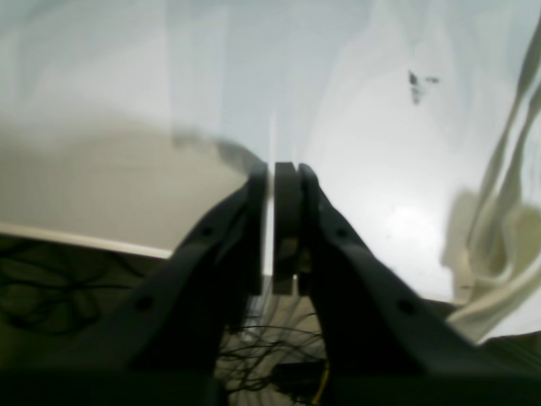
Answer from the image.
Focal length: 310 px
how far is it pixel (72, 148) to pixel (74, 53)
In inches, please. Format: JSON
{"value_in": 1.2}

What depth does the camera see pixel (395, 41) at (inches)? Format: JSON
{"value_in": 5.2}

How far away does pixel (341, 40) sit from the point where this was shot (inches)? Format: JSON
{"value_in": 4.9}

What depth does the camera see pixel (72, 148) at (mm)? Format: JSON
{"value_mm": 103}

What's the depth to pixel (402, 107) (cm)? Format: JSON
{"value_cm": 13.8}

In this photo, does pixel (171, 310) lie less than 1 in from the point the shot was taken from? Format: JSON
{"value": false}

